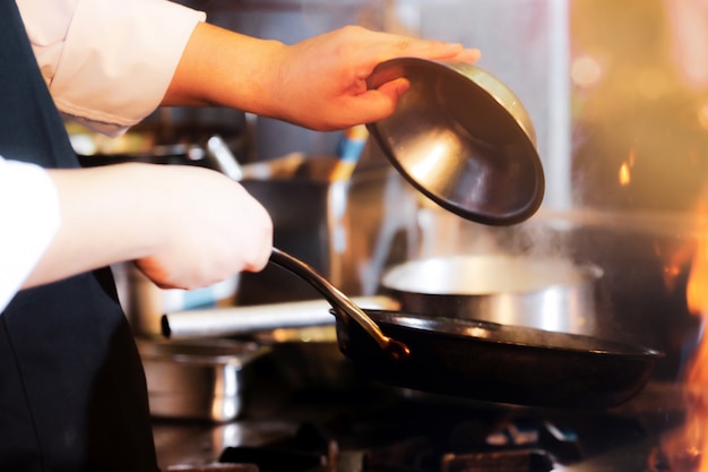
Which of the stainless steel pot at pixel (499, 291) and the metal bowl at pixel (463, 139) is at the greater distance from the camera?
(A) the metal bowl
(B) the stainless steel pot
B
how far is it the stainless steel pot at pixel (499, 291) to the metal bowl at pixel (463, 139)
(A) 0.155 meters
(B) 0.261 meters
B
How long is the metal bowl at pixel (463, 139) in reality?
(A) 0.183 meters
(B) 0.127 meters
A
